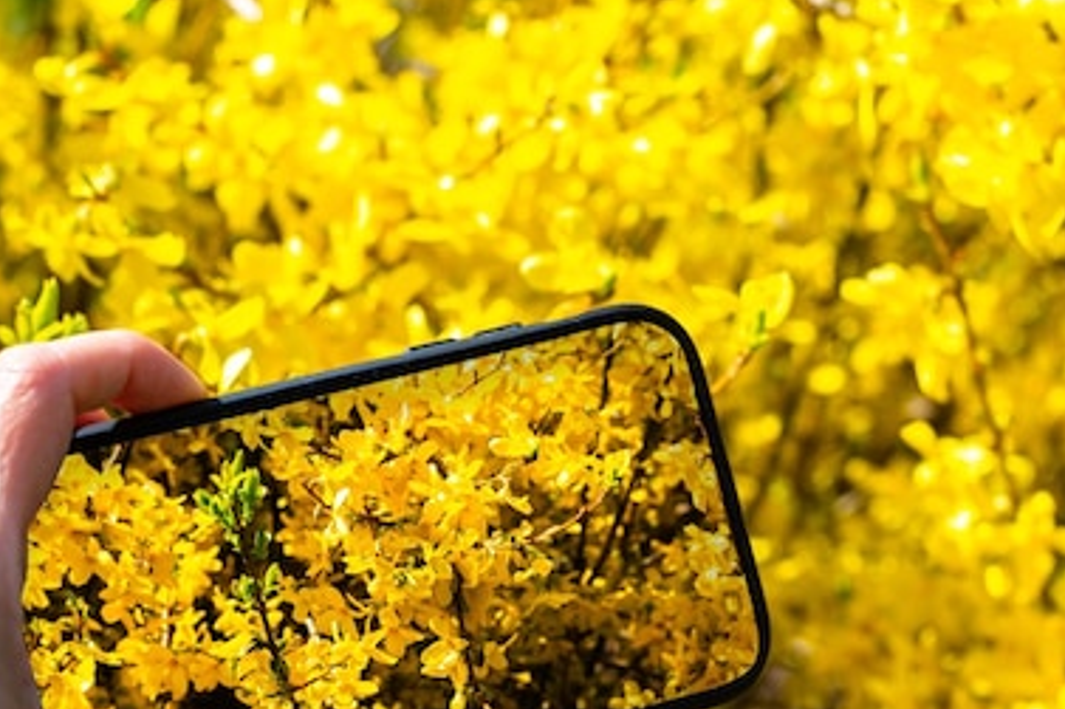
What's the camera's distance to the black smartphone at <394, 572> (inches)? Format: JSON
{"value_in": 23.8}
